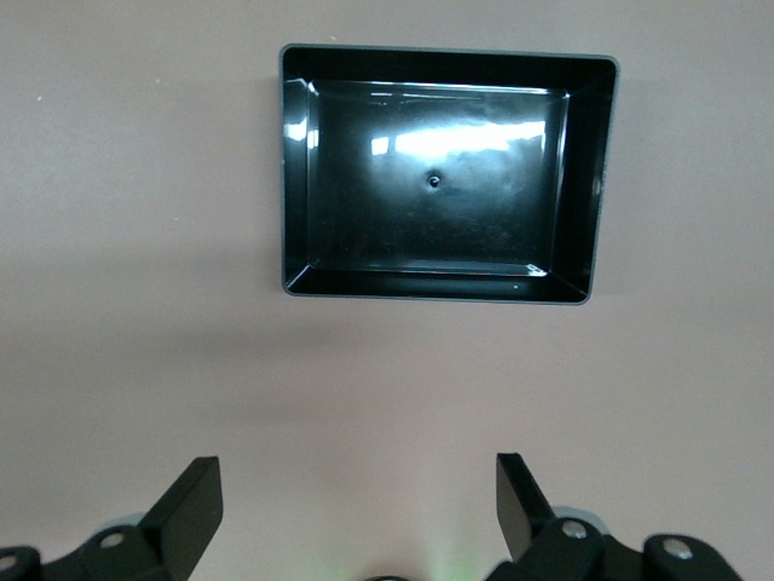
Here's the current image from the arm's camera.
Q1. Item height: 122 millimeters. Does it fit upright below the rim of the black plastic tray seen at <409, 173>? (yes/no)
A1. no

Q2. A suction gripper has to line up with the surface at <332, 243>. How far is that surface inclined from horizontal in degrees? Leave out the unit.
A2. 0

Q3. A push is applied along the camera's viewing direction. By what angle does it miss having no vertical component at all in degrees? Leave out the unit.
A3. 77

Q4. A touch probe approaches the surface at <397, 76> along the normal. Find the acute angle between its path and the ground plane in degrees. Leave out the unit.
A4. 11

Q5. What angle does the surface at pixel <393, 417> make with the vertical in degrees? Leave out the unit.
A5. 90

